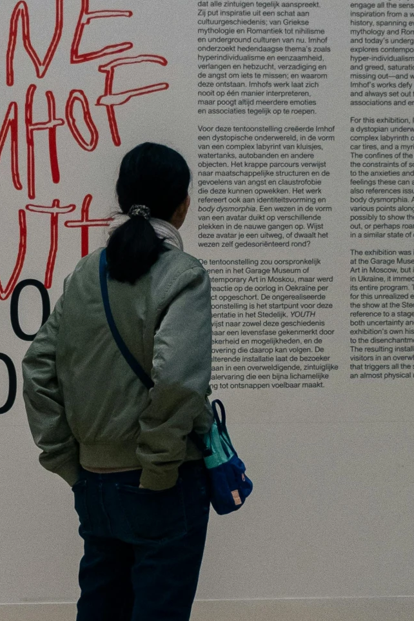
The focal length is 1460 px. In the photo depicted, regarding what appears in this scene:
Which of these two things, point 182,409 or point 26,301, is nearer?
point 182,409

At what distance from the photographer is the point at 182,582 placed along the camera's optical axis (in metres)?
3.20

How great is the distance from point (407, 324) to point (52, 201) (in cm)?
132

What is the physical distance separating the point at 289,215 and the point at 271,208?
0.07m

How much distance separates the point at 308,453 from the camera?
17.0 feet

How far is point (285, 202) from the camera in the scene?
16.8 ft

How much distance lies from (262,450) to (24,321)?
0.94m

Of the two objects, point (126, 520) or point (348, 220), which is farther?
point (348, 220)

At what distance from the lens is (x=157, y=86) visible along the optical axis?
16.5 ft

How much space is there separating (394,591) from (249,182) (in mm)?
1526

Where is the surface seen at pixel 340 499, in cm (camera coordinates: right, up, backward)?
(47, -66, -519)

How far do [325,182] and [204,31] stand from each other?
0.67 metres

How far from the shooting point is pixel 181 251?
3212 millimetres

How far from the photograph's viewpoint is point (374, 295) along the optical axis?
17.0 ft

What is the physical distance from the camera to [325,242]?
5150 mm

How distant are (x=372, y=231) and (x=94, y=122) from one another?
1050 mm

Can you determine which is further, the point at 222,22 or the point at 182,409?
the point at 222,22

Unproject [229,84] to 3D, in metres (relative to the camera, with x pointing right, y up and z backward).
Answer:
(0.08, 0.78, -5.06)

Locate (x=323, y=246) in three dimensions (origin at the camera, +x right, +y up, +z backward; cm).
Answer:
(40, 22, -515)

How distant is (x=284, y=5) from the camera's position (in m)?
5.08

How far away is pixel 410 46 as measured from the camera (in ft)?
17.0
